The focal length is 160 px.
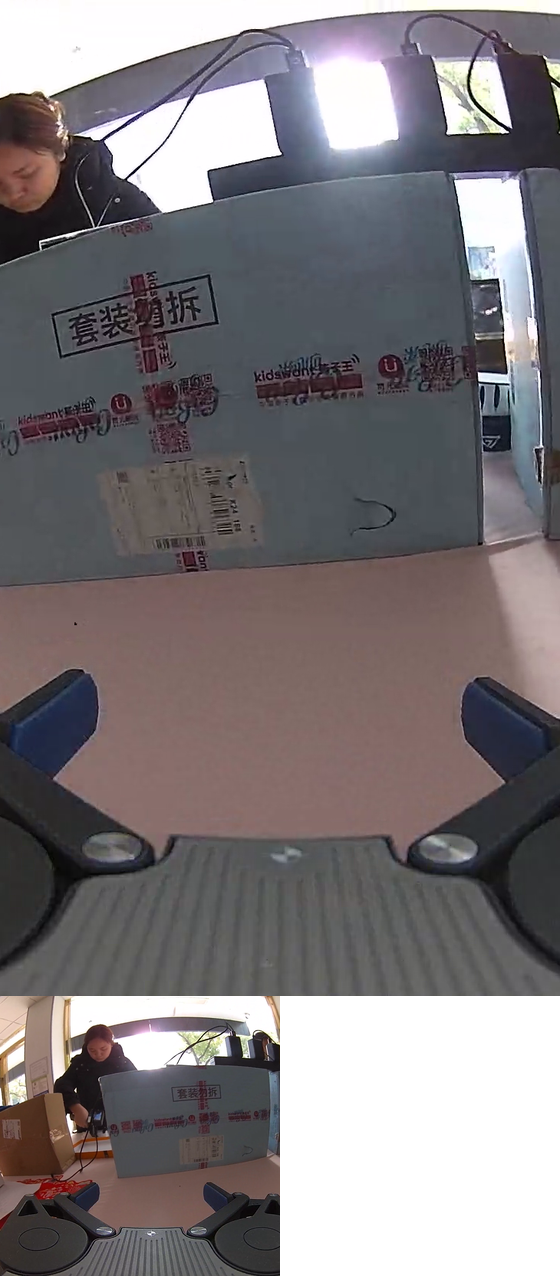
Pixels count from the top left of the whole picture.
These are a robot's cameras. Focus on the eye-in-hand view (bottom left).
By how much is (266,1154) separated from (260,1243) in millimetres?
540

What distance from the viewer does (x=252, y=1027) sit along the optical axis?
251.6 cm

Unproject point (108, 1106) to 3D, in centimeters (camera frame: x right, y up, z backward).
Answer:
(-8.2, 7.6, -40.3)

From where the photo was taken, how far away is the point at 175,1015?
2.816 meters

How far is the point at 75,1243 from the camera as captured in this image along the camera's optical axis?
0.049m

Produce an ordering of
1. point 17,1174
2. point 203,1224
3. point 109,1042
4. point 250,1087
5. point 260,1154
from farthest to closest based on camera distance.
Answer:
point 109,1042 → point 17,1174 → point 260,1154 → point 250,1087 → point 203,1224

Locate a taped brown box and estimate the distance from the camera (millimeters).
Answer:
[29,1134], 489 millimeters

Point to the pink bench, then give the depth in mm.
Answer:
(152, 1181), 411 mm

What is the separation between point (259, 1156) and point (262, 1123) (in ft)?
0.353

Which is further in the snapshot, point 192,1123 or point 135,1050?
point 135,1050

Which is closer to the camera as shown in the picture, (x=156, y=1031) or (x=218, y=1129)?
(x=218, y=1129)

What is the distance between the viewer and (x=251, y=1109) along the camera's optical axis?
375 millimetres

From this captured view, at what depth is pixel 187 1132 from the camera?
407 mm

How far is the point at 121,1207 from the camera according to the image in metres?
0.326

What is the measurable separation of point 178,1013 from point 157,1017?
1.593 ft

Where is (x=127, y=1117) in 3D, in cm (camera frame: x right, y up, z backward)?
(-3.0, 4.8, -40.6)

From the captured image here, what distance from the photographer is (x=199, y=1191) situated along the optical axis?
1.095ft

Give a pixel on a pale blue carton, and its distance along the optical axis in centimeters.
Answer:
(186, 1123), 40.1 centimeters

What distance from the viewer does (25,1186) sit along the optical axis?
42.9 cm

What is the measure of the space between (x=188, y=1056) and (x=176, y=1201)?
3585mm

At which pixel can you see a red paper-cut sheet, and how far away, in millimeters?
(63,1186), 428 millimeters
